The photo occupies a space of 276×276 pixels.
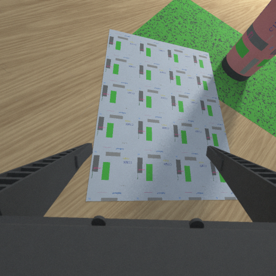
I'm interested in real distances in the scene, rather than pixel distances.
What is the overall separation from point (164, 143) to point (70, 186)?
13.2 cm

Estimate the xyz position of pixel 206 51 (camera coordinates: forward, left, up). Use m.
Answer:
(0.318, -0.150, 0.188)

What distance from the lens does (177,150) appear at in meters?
0.219

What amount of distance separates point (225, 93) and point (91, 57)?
25.3 cm

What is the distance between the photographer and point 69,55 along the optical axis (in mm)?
248

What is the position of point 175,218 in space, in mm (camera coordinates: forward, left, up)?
(184, -47, -101)

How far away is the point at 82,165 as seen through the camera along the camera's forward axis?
190 millimetres

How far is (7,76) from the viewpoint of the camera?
0.710 feet

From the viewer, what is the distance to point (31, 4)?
0.273 metres

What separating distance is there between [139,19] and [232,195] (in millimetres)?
372

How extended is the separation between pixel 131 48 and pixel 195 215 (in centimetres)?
29.2

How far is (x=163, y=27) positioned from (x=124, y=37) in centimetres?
10.1

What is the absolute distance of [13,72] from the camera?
0.722 feet

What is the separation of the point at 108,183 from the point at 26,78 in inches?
7.22

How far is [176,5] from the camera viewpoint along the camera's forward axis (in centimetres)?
36.3

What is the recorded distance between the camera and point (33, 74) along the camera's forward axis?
0.224 meters

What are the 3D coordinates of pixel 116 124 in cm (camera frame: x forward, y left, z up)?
(21.8, 2.9, 2.0)

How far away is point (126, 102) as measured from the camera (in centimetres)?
23.4
